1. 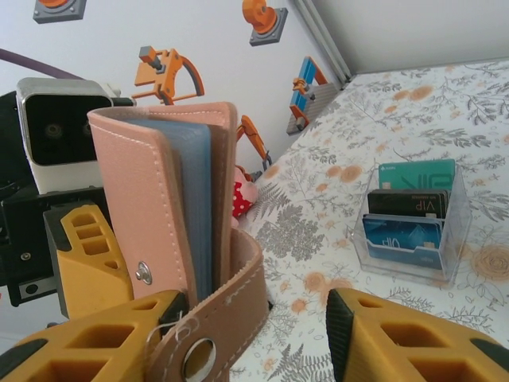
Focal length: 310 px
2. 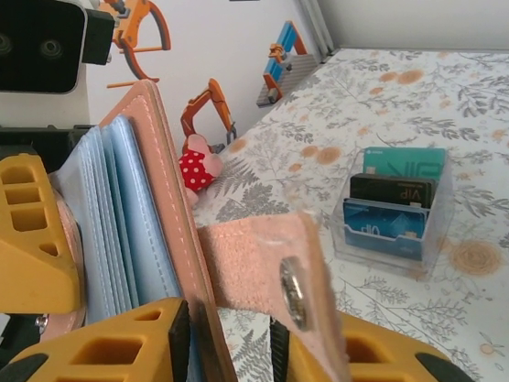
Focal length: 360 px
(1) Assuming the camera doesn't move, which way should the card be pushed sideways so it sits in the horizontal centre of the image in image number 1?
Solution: left
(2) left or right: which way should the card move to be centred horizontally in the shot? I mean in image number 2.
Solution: left
